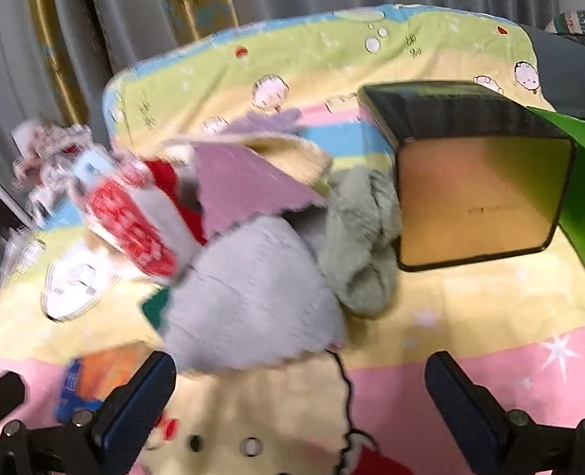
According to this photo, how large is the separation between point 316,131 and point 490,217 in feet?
0.96

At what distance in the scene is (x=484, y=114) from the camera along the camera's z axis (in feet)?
0.45

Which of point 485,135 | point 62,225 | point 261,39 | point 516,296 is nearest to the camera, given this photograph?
point 485,135

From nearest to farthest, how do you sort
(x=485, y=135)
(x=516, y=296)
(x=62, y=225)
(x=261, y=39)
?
1. (x=485, y=135)
2. (x=516, y=296)
3. (x=62, y=225)
4. (x=261, y=39)

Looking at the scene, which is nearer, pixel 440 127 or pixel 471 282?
pixel 440 127

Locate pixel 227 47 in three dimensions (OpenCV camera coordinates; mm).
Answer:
(-134, -389, 510)

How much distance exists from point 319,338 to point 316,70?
535 millimetres

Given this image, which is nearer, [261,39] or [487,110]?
[487,110]

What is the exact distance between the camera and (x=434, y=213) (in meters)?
0.15

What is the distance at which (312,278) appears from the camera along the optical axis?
12.8 centimetres

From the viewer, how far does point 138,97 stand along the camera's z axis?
54.1 cm

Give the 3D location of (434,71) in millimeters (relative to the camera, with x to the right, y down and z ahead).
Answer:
(262, -326, 460)

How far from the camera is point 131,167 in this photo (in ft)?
0.47

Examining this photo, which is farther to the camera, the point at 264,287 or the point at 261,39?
the point at 261,39

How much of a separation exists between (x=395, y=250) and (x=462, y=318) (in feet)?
0.19

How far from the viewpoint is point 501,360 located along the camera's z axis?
0.12 meters

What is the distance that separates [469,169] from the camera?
13.3 cm

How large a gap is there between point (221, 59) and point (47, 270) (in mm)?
486

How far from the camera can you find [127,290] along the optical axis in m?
0.24

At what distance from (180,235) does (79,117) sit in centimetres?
117.1

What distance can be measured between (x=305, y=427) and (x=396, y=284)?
101 millimetres

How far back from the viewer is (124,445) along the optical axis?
0.06 meters

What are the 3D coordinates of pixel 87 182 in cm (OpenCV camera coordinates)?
(-26.8, -7.9, 32.2)
